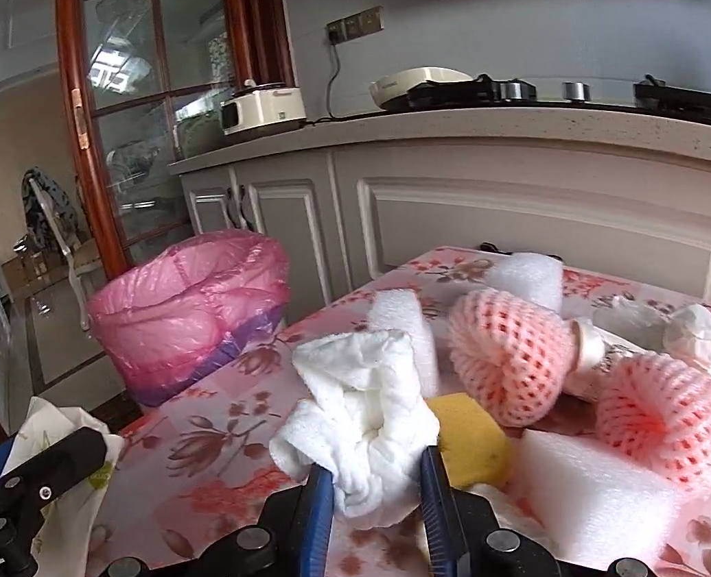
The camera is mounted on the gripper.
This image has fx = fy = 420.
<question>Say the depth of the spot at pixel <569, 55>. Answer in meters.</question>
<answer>0.858m</answer>
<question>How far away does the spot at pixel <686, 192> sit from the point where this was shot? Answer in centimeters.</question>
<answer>37.0cm</answer>
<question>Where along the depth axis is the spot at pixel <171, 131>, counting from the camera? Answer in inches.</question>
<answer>56.3in</answer>
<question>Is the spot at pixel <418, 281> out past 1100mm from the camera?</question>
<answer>No</answer>
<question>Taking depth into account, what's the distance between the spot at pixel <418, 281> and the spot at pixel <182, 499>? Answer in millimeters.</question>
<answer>366mm</answer>
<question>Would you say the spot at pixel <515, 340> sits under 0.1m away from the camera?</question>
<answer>No</answer>
